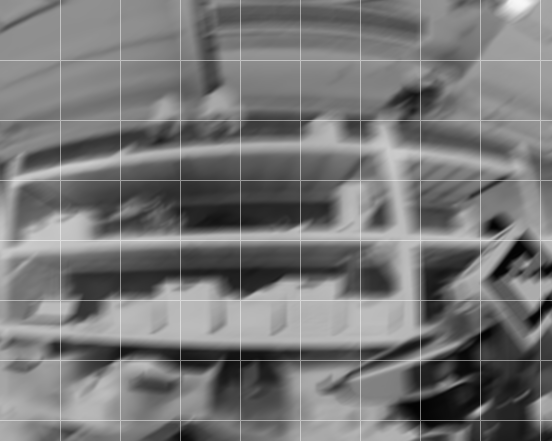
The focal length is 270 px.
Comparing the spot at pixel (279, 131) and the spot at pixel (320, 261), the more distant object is the spot at pixel (279, 131).
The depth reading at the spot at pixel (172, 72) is 1.97 meters.
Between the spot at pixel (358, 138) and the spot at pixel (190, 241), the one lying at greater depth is the spot at pixel (358, 138).
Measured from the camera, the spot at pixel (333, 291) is 1.12 meters away.
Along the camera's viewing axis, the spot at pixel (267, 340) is 1.03 meters out.
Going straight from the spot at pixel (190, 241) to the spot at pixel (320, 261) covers 0.99 meters.
